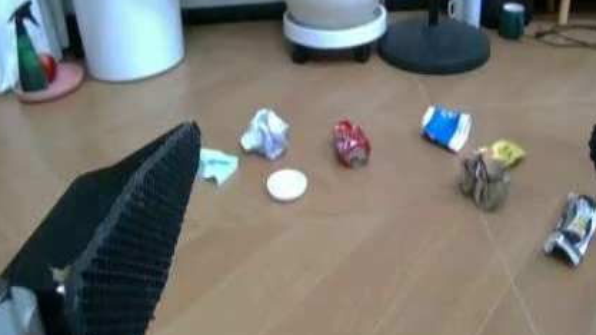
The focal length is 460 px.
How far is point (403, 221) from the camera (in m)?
0.99
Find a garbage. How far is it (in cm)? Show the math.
Position in the image: (266, 136)
Edges: (249, 124), (287, 147)
Size in the image = sqrt((287 - 249)^2 + (147 - 124)^2) = 44 px
True size ≈ 11.3 cm
Distance = focal length * true size / size in the image = 460 * 11.3 / 44 = 118.1 cm
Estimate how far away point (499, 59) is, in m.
1.65
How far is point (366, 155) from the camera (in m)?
1.14
